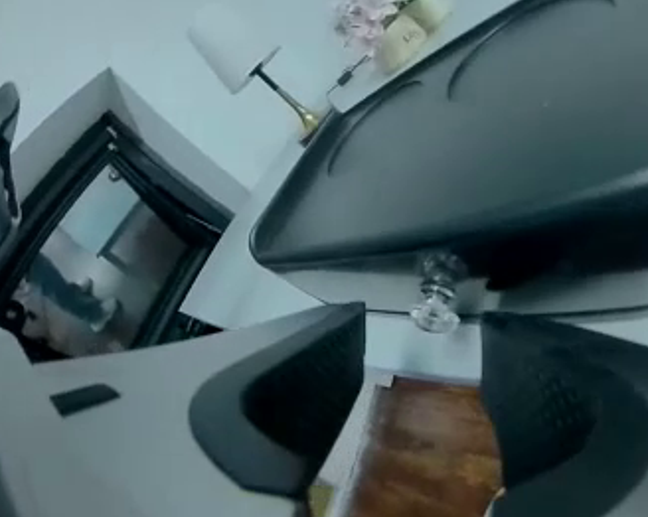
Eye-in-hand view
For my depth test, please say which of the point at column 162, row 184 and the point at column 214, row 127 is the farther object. point at column 162, row 184
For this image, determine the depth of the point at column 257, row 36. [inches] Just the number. 20.7
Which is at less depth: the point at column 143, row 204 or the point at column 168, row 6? point at column 168, row 6
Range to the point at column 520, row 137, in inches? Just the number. 3.0
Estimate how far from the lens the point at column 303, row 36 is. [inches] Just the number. 38.6
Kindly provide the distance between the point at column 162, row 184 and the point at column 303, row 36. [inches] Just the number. 31.0
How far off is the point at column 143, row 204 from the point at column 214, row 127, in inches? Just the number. 34.7
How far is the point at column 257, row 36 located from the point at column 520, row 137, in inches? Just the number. 25.6
